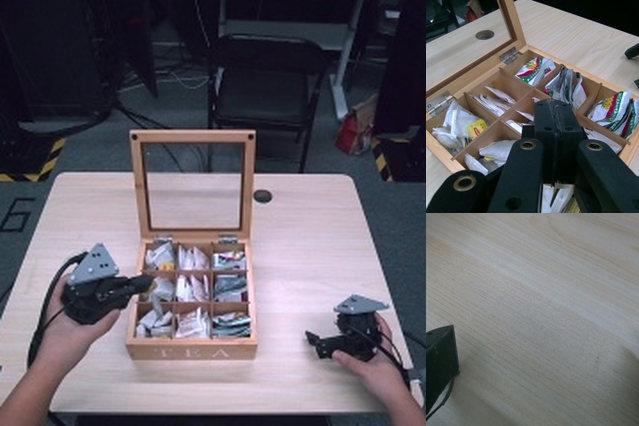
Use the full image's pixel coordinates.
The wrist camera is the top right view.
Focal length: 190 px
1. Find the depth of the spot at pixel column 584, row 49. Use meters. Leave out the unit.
0.46
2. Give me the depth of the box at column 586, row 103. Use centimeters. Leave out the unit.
26
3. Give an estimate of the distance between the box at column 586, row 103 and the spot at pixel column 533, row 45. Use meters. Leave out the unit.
0.27
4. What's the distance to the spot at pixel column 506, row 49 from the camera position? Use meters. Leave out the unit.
0.32
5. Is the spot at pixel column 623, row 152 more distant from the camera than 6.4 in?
yes
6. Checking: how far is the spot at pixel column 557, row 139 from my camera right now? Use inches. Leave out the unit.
3
